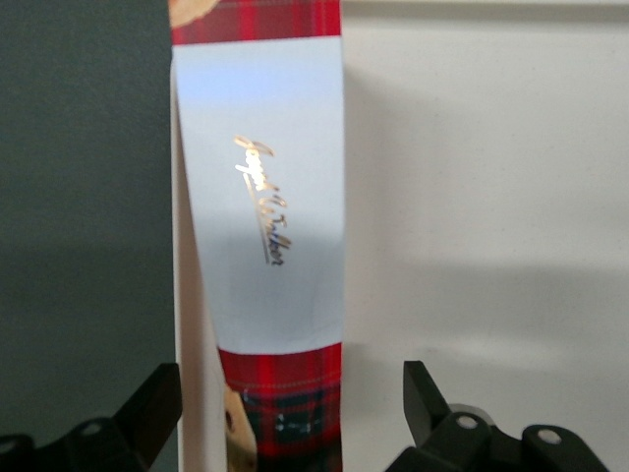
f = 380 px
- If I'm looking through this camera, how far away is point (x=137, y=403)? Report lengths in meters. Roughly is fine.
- approximately 0.12m
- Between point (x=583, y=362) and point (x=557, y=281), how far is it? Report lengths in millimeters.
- approximately 43mm
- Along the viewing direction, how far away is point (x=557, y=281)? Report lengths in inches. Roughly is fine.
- approximately 7in
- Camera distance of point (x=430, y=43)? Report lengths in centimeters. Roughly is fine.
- approximately 16cm
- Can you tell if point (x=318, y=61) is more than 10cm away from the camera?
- no
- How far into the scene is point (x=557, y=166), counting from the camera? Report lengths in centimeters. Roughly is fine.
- approximately 17cm
